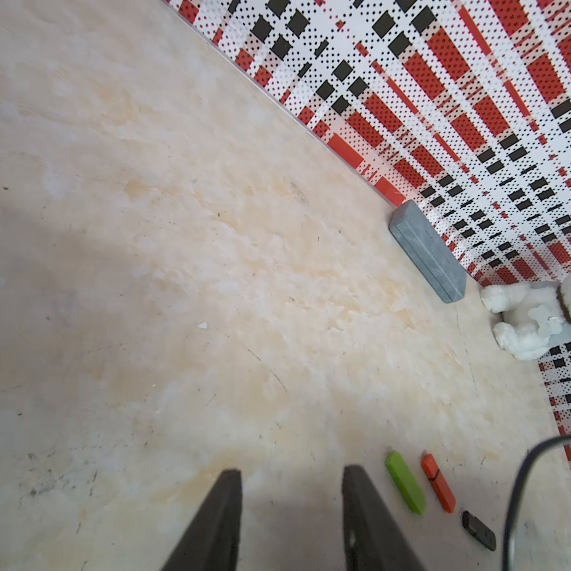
(1) Relative to the gripper, which way, left or right in the camera view, is the short black stick at (478, 530)'s sideways misalignment?
Solution: Right
(2) Suppose a sheet of paper hides the photo's right half. Would most of the green stick at (405, 483) be hidden?
Solution: Yes
(3) To slide the green stick at (405, 483) toward the centre of the photo, which side of it should I push, left or right?
Solution: Right
(4) If the image were rotated by two quarter turns, would the orange stick at (438, 483) sit on the right or left?
Solution: Left
